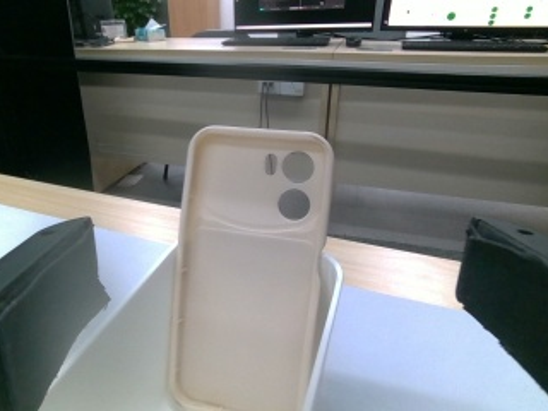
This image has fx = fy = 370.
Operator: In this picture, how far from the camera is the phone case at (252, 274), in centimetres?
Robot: The depth is 21.5 cm.
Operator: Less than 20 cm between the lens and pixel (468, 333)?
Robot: Nope
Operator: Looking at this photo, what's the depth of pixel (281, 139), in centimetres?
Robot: Maybe 20.9 cm.
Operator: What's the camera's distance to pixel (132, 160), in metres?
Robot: Estimated at 1.704 m.
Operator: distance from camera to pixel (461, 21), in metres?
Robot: That's 1.388 m.
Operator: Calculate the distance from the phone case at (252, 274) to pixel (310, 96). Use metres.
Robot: About 1.235 m apart.
